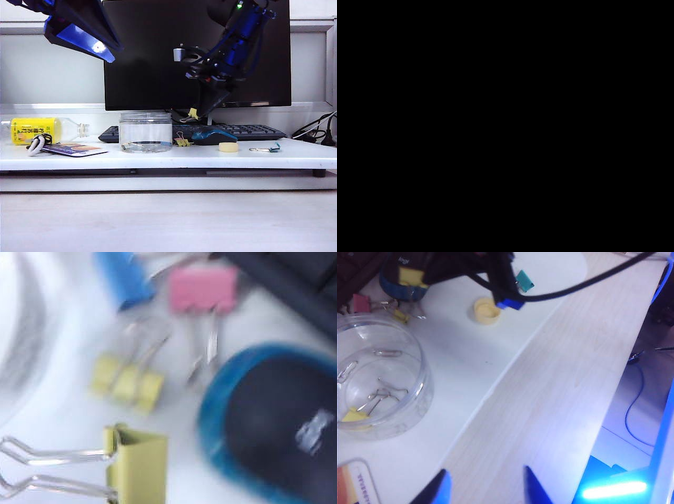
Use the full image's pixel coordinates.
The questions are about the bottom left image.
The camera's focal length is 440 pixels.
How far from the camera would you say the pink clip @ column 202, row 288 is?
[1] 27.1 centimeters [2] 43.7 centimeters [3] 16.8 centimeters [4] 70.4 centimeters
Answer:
3
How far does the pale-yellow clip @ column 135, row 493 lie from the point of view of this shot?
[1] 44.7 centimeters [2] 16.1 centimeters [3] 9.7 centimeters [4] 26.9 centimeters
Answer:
3
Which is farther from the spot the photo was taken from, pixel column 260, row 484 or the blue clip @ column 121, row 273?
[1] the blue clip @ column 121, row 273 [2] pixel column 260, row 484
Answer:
1
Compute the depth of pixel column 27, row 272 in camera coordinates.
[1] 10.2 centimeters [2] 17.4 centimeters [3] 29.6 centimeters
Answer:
2
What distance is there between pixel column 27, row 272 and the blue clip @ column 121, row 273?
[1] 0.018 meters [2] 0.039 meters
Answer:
2
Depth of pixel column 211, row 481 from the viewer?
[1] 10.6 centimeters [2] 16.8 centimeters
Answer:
2
